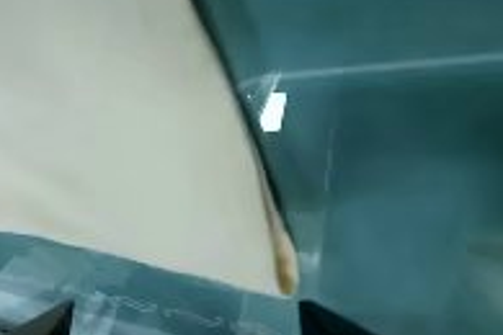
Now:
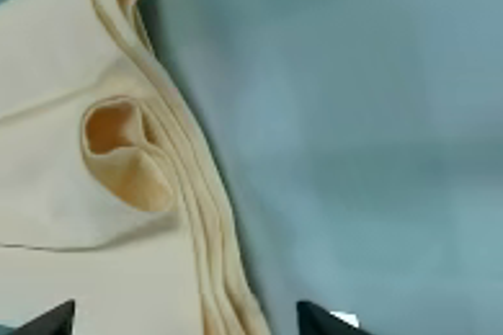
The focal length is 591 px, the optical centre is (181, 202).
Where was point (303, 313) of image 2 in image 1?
on the gripper
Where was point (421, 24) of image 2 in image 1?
out of view
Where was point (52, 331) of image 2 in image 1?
on the gripper
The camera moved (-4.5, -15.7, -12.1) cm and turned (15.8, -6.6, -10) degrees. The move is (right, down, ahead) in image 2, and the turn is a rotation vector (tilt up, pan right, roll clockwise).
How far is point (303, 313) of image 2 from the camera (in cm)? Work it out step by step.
Match in image 1: it moves with the camera, so can't triangulate
Depth by eye ≈ 18.9 cm
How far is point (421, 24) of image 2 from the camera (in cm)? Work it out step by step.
Match in image 1: out of view, so can't triangulate
Depth by eye ≈ 14.9 cm
